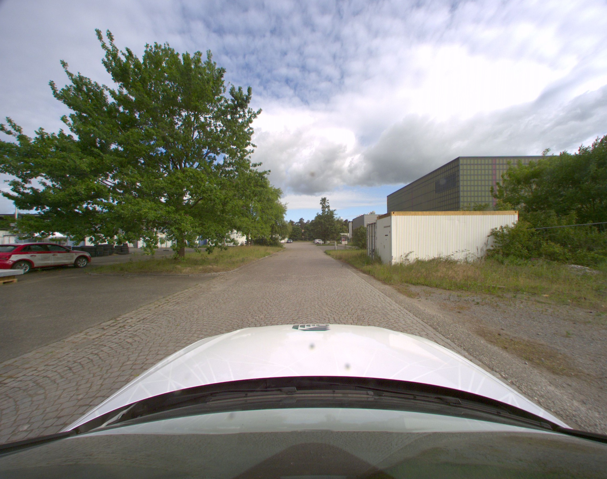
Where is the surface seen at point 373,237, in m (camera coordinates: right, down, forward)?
(4.13, -0.04, 14.20)

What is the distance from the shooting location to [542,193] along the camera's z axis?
523 inches

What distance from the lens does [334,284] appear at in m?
7.86

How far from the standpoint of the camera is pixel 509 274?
8.07 metres

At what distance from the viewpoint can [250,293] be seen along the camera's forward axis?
6906 mm

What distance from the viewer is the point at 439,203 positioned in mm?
29107

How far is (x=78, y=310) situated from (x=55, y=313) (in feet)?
1.18

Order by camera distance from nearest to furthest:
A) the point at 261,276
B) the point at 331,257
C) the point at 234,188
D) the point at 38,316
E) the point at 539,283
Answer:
the point at 38,316, the point at 539,283, the point at 261,276, the point at 234,188, the point at 331,257

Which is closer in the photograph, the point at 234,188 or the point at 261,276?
the point at 261,276

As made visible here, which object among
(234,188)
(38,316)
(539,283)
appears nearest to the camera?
(38,316)

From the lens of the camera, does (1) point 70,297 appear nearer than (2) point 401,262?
Yes

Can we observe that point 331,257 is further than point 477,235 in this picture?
Yes

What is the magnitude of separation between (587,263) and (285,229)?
109 feet

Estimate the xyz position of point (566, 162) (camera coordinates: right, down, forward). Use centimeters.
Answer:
(1407, -406, 1233)

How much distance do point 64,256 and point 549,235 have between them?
24.4m

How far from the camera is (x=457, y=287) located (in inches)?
270

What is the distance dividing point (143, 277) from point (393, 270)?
430 inches

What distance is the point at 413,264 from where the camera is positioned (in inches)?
385

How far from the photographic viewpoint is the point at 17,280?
8.95 meters

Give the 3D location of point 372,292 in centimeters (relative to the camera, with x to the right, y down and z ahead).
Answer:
(188, 157, 659)

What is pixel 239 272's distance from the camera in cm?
1227

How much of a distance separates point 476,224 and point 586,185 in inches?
225

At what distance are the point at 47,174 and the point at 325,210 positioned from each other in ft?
202
